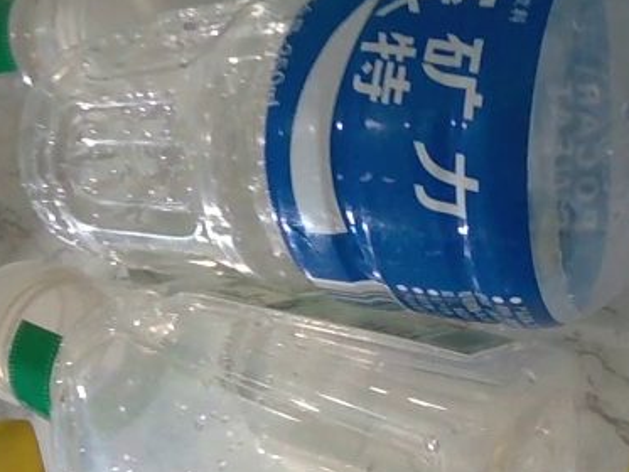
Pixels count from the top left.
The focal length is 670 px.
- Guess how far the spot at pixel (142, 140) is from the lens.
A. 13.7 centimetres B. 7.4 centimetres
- A.
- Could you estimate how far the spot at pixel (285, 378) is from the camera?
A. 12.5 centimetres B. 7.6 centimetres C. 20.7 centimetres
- A.
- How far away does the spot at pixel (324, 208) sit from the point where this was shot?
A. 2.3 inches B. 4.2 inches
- B.
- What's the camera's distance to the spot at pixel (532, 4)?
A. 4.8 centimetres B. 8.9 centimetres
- B.
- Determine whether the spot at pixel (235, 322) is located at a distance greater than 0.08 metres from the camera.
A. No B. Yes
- B.
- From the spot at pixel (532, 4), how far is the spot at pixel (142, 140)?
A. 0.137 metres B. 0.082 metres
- B.
